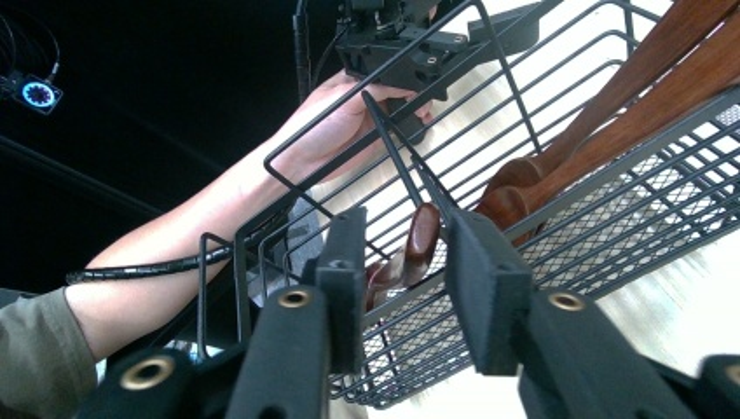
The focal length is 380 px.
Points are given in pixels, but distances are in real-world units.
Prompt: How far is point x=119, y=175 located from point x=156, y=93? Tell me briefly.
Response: Point x=119, y=175 and point x=156, y=93 sit about 25.3 centimeters from each other.

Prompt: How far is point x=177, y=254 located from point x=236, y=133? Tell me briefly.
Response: Point x=177, y=254 and point x=236, y=133 sit about 97.7 centimeters from each other.

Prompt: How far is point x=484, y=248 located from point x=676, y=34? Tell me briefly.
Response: Point x=484, y=248 and point x=676, y=34 sit about 9.0 centimeters from each other.

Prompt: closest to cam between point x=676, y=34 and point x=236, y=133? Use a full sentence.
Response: Comparing point x=676, y=34 with point x=236, y=133, the nearer to the camera is point x=676, y=34.

